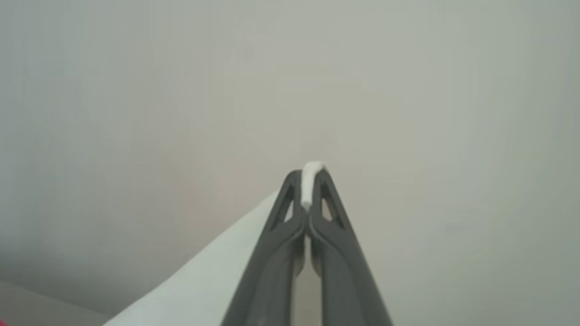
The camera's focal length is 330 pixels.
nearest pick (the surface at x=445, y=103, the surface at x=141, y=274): The surface at x=445, y=103
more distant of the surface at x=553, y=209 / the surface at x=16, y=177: The surface at x=16, y=177
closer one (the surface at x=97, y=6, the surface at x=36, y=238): The surface at x=97, y=6
